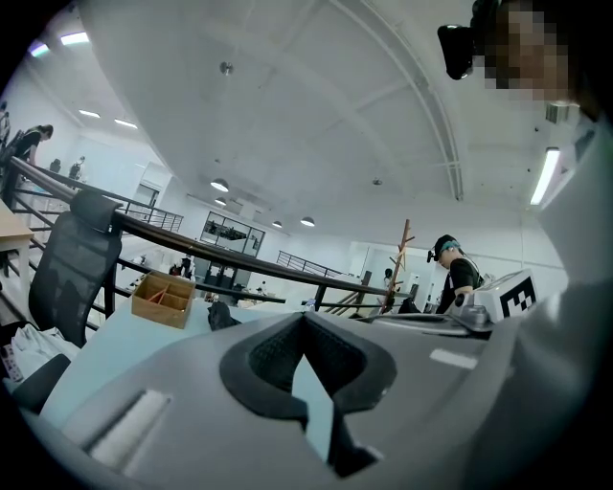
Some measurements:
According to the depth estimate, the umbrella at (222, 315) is 0.46 m from the camera.
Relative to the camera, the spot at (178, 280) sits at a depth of 0.46 m.
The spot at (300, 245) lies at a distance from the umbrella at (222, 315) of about 5.73 m.
